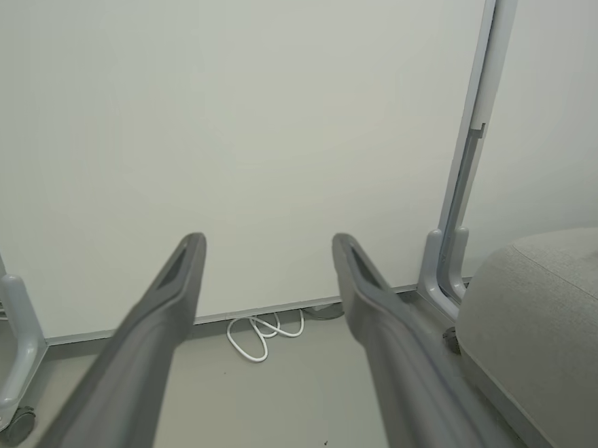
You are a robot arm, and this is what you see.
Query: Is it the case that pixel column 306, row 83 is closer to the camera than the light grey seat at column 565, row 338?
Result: No
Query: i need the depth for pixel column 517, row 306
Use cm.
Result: 54.9 centimeters
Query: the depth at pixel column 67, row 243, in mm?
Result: 623 millimeters
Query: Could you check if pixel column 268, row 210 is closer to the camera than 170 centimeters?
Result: Yes
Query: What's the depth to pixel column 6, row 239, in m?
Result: 0.588 meters
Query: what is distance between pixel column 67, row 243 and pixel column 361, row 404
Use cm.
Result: 66.9 centimeters
